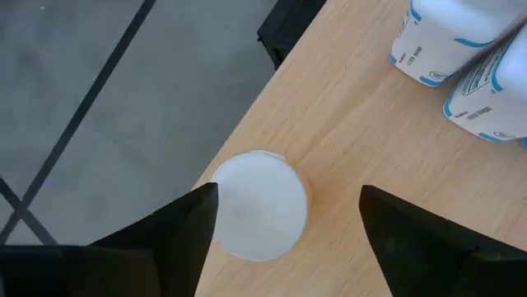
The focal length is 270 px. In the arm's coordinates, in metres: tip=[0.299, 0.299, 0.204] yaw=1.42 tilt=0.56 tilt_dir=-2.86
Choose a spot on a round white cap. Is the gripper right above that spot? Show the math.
Round white cap: at (257, 205)
Going straight down, the gripper lands at: (290, 197)
Offset right in the image ≈ -0.013 m
Offset up in the image ≈ -0.003 m
Image right, in the arm's axes = (cos(yaw), sin(yaw)) = (cos(1.42), sin(1.42)) = (0.150, 0.989)
Image up, in the arm's axes = (-sin(yaw), cos(yaw)) = (-0.989, 0.150)
Move = offset right · image right + offset up · image up = -0.013 · (0.150, 0.989) + (-0.003) · (-0.989, 0.150) = (0.001, -0.013) m
New position = tip + move = (0.299, 0.299) + (0.001, -0.013) = (0.300, 0.286) m
Distance to move = √(0.001² + (-0.013)²) = 0.013 m
Lined up (within 0.02 m)? 0.013 < 0.02, so yes
